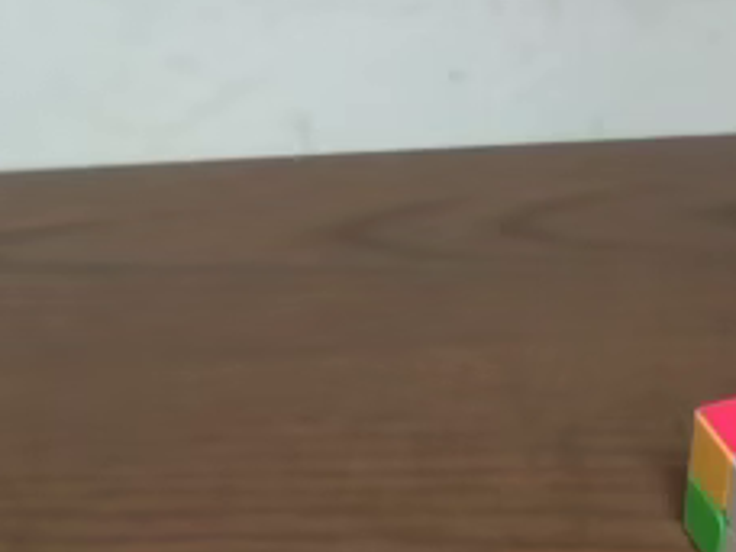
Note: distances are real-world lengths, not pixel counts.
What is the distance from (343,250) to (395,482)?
0.175m

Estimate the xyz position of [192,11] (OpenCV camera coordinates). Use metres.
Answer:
(-0.091, -0.141, 0.585)

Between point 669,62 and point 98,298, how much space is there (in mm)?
331

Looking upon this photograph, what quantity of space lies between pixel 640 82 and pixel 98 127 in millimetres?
309

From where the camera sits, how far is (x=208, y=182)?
1.989ft

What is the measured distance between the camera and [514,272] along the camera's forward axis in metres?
0.487

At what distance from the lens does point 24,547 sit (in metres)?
0.362

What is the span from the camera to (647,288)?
465mm

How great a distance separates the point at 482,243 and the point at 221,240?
132mm

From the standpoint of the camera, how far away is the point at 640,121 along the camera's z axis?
602 millimetres

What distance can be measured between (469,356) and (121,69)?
0.285m

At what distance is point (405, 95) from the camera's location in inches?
23.67

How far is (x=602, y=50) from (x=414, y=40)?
105 millimetres

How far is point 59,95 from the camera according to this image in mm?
613

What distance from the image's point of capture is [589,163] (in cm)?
58.8

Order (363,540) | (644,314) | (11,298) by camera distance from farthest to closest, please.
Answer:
1. (11,298)
2. (644,314)
3. (363,540)

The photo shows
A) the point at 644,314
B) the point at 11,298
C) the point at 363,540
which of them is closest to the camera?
the point at 363,540

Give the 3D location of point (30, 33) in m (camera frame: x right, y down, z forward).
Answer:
(-0.177, -0.129, 0.596)

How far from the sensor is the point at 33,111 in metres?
0.619

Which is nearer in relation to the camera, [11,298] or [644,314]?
[644,314]

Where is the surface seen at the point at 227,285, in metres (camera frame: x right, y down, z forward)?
(-0.063, 0.005, 0.502)

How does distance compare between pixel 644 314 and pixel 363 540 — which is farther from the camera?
pixel 644 314
